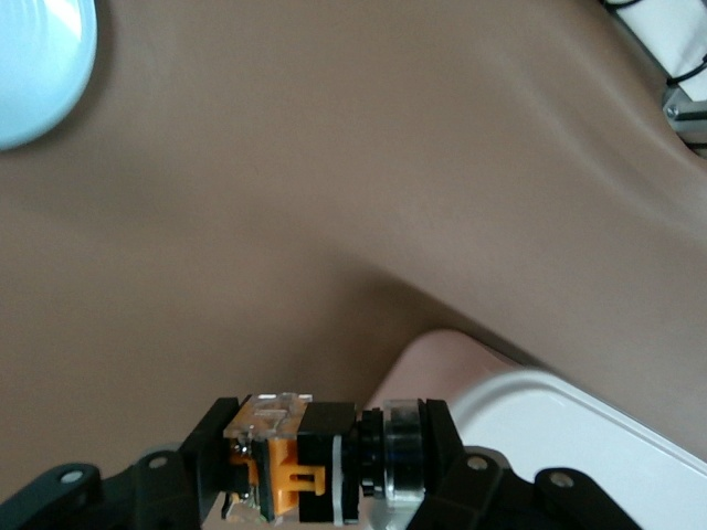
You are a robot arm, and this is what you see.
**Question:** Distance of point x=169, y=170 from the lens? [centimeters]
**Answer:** 33.7 cm

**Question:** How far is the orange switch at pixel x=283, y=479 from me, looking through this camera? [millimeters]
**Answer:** 126 mm

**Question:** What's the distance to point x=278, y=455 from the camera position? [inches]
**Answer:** 5.0 in

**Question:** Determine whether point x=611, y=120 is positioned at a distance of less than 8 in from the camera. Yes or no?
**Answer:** no

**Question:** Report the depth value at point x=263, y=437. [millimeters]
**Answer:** 127 mm

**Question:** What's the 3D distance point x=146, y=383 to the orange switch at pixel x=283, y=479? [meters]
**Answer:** 0.305 m

